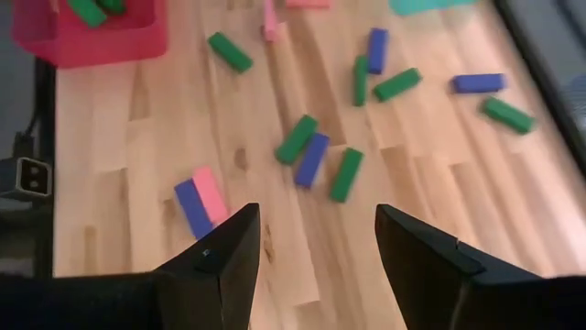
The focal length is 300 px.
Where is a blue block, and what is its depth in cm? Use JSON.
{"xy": [320, 140], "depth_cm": 41.5}
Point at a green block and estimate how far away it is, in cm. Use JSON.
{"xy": [226, 49], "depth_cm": 45.9}
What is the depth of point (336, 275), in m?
0.375
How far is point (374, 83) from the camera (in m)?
0.461
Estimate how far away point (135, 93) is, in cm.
44.0
